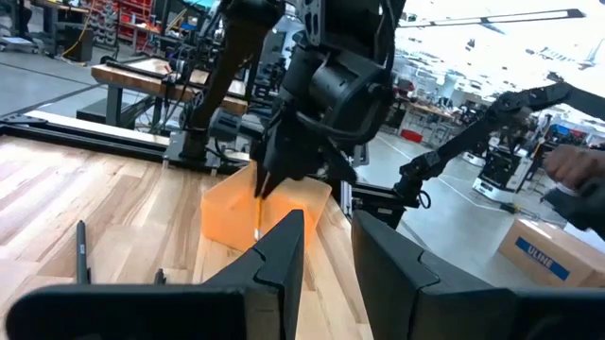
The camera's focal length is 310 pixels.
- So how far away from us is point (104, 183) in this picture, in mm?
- 550 mm
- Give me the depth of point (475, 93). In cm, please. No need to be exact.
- 478 cm
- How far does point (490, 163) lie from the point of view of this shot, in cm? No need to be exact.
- 423 cm
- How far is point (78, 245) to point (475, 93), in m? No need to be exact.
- 5.47 m
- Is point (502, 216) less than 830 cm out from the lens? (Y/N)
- Y
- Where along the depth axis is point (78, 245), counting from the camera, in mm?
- 392 mm
